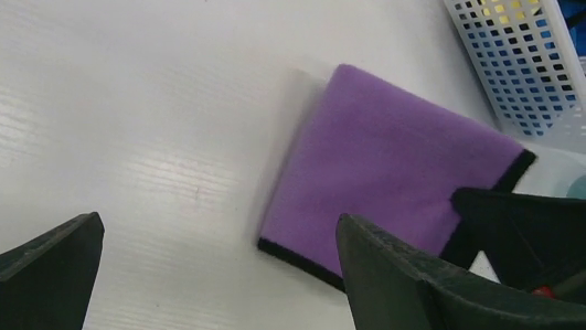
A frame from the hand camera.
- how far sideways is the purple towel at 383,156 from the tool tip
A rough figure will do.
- right: 11 cm
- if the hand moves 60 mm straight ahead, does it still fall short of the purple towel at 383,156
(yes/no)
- yes
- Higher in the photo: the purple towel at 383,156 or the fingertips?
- the purple towel at 383,156
